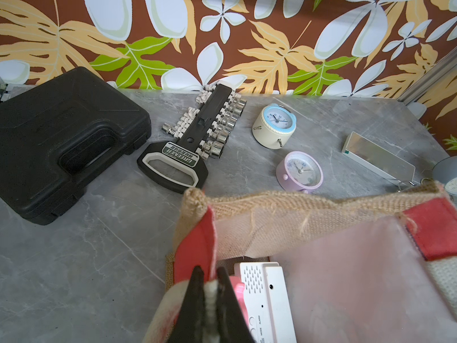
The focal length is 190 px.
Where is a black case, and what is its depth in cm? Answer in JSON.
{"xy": [38, 144], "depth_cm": 28.1}
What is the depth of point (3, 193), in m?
0.244
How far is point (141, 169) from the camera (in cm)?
35.2
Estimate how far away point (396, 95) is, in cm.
67.9
